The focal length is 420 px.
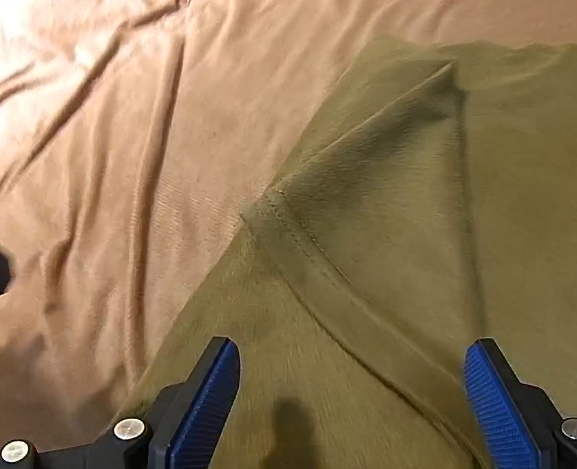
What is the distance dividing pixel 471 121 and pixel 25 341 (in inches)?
10.62

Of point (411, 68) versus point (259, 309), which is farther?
point (411, 68)

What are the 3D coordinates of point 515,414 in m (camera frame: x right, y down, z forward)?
(0.046, 0.038, 0.075)

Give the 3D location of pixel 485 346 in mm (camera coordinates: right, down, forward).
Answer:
(50, 29, 102)

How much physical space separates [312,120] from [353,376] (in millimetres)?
135

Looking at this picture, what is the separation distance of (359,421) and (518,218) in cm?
10.1

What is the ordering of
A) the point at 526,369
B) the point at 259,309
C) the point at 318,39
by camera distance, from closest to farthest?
the point at 526,369 < the point at 259,309 < the point at 318,39

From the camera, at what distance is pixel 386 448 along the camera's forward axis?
0.128m

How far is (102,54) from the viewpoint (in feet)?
1.234

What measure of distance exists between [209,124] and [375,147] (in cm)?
11.3

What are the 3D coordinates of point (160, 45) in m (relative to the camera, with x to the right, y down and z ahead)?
(-0.120, -0.166, 0.353)

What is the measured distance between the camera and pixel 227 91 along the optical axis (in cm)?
27.6

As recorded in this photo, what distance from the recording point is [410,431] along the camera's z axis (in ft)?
0.422

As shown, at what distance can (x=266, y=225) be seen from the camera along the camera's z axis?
18.9cm

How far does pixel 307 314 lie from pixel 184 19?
33.2 cm

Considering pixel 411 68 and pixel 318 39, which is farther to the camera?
pixel 318 39

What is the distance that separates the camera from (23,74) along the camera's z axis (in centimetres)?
40.3

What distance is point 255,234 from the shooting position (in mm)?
189

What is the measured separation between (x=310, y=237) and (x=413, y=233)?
4.2 centimetres

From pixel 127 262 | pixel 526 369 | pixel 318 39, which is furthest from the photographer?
pixel 318 39

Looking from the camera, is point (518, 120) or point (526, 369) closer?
point (526, 369)

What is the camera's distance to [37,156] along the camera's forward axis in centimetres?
31.9

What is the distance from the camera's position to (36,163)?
0.312 metres
